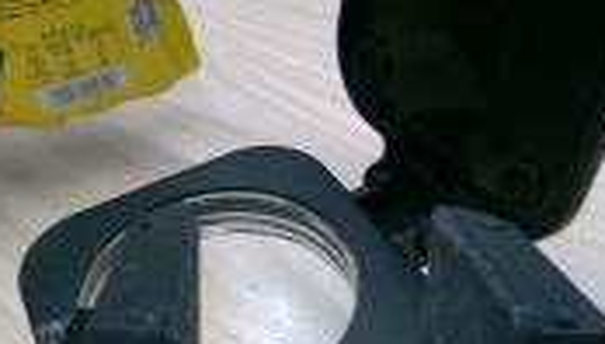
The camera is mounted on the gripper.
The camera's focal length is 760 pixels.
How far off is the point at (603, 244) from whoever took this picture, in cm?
Looks like 26.6 centimeters.
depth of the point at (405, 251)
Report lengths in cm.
I'd say 15.8 centimeters.
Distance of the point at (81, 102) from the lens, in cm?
About 28.0 centimeters.
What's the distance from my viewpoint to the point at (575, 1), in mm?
About 122 millimeters.
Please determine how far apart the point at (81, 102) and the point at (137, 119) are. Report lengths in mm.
~58 millimeters
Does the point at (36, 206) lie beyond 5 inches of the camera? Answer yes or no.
Yes
